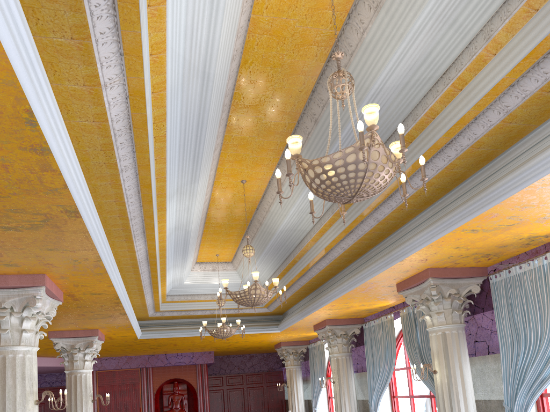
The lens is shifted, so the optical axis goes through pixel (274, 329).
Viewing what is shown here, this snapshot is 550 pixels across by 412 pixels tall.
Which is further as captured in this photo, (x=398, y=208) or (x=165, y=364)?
(x=165, y=364)

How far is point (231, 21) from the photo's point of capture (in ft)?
12.5

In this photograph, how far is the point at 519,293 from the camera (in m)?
6.60

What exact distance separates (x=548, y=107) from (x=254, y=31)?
108 inches

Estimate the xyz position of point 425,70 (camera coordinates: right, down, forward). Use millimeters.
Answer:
(1390, -2398, 4245)

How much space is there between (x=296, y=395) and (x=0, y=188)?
44.7 ft

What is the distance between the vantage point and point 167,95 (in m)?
4.20

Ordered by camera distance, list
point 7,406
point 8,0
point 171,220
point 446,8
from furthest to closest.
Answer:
point 171,220 > point 7,406 > point 446,8 > point 8,0

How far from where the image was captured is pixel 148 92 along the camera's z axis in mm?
3789

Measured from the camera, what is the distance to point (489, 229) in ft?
18.0

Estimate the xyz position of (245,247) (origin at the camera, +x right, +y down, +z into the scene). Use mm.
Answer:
(-459, -1286, 7212)

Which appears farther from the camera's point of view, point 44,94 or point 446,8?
point 446,8

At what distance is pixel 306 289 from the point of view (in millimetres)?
10582

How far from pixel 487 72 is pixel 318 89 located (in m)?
1.97

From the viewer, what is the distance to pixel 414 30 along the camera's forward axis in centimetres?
387

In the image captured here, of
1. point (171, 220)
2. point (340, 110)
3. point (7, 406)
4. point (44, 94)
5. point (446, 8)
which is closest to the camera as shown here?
point (44, 94)

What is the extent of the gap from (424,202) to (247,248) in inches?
106

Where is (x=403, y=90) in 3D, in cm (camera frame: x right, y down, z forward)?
(128, -238, 457)

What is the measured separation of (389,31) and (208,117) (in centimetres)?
193

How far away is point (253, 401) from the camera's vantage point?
20.0m

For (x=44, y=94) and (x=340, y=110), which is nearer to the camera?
(x=44, y=94)

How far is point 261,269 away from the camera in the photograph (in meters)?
10.9

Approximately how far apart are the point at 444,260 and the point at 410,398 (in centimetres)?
496
